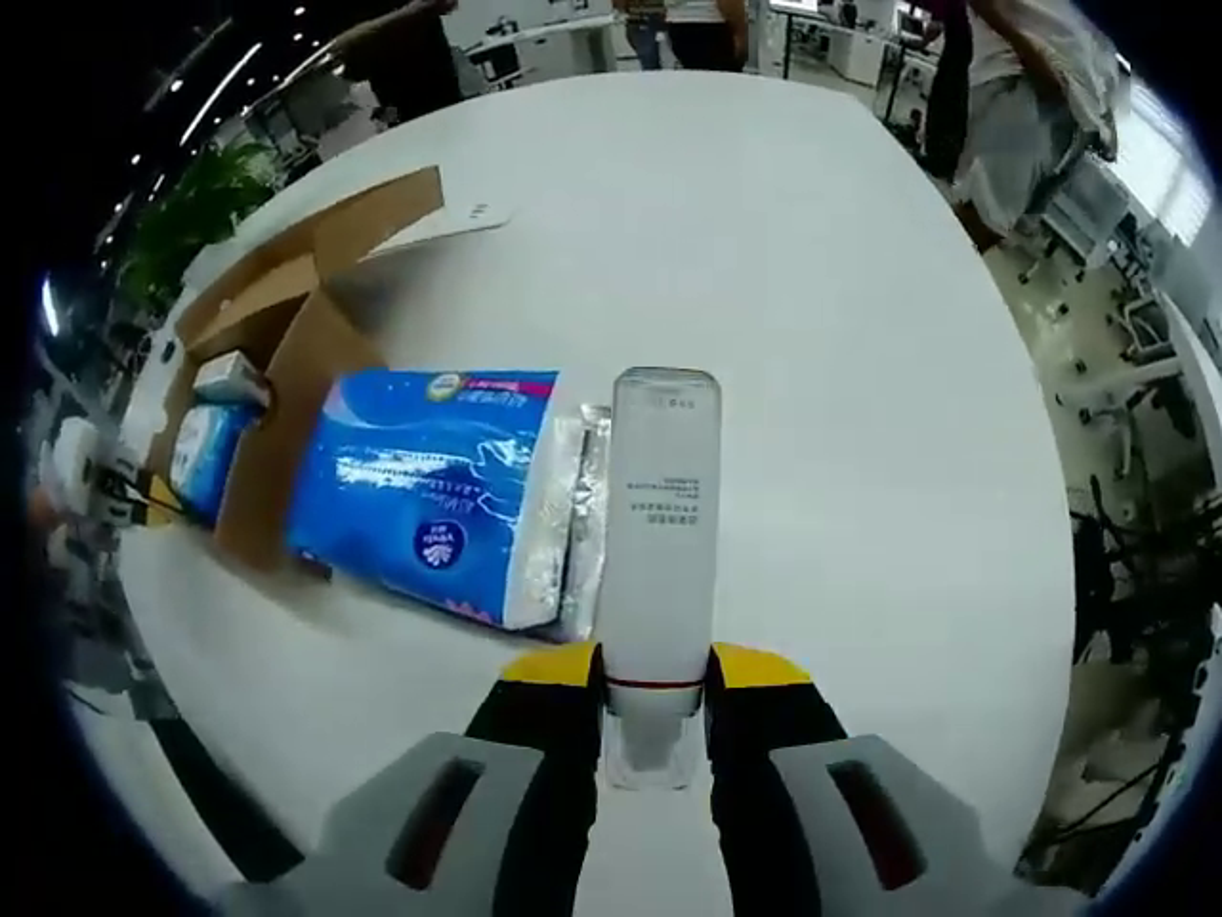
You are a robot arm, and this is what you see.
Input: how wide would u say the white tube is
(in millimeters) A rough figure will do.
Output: Looks like 27 mm.
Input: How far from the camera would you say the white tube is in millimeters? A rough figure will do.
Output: Estimated at 98 mm.
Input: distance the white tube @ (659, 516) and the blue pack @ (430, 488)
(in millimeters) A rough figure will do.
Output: I'd say 84 mm.
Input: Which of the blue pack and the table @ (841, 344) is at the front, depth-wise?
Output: The blue pack is the nearer one.
